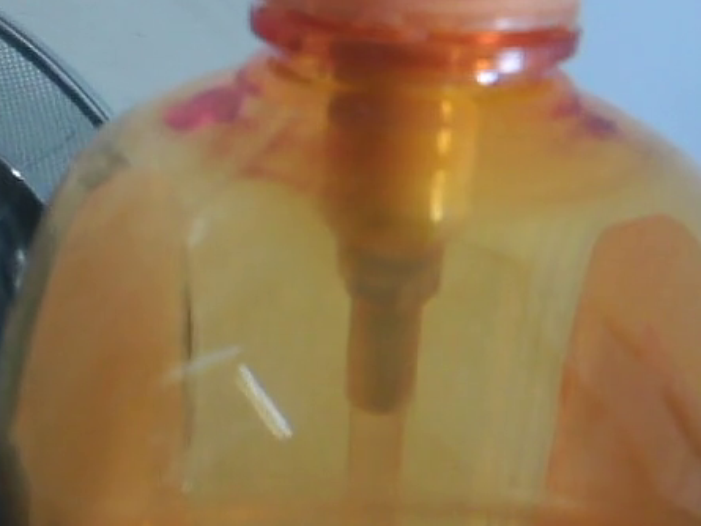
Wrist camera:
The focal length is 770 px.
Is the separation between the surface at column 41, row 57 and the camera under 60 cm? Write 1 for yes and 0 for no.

1

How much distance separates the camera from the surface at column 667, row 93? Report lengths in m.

0.49 m

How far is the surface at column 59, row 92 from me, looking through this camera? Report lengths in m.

0.25 m

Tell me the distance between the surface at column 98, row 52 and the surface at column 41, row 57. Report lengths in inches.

6 in

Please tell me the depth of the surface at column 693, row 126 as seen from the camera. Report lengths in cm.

49 cm

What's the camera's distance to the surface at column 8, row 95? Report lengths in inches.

10 in

